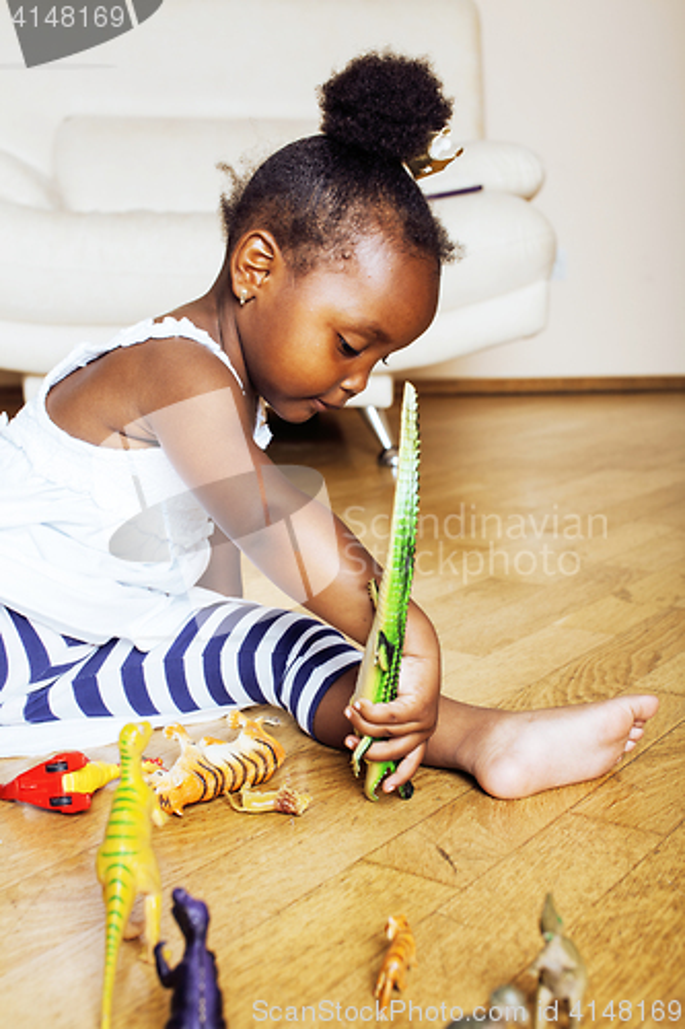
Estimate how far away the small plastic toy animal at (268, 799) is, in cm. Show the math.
Edge pixels: (226, 795), (311, 799)
Real size ≈ 5.7 cm
Apparent size = sqrt((311 - 226)^2 + (799 - 795)^2) = 85 px
Focal length ≈ 960 px
Distance = focal length * real size / apparent size = 960 * 5.7 / 85 = 64.4 cm
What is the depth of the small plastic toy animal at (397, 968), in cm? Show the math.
Edge pixels: (401, 914), (384, 1010)
Real size ≈ 4.7 cm
Apparent size = sqrt((401 - 384)^2 + (1010 - 914)^2) = 97 px
Distance = focal length * real size / apparent size = 960 * 4.7 / 97 = 46.5 cm
